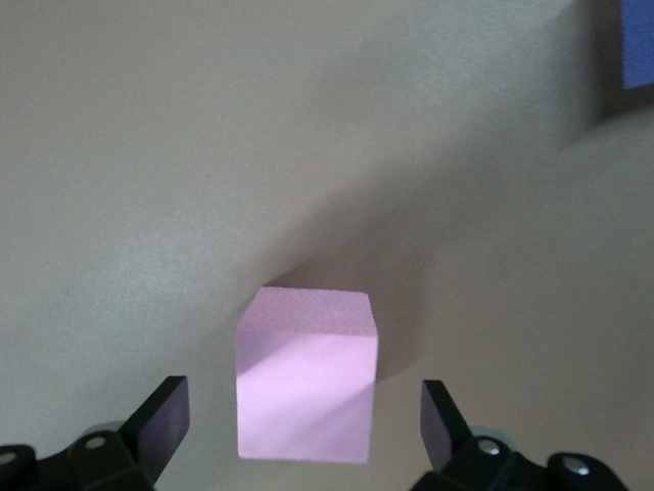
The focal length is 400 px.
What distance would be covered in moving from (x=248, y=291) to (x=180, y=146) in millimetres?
84

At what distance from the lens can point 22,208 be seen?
21.1 cm

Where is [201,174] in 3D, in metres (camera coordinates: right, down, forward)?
(-0.067, -0.040, 0.207)

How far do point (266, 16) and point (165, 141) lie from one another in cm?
8.0

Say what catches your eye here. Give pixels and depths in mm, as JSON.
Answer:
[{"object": "pink block", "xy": [305, 389], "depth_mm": 165}]

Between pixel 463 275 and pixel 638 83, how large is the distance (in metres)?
0.125

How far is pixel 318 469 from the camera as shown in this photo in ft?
0.797

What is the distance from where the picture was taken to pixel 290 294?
0.680 ft

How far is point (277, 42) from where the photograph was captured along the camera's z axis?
194 millimetres

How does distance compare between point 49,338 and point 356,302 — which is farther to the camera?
point 49,338

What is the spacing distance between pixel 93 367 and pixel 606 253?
0.298 meters

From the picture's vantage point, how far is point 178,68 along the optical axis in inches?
7.74

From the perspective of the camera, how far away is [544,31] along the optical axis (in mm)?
193

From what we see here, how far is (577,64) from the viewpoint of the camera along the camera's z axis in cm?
19.6

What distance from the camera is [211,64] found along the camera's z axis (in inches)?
7.73

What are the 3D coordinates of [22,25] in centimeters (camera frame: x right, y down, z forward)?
(-15.0, -11.0, 19.3)
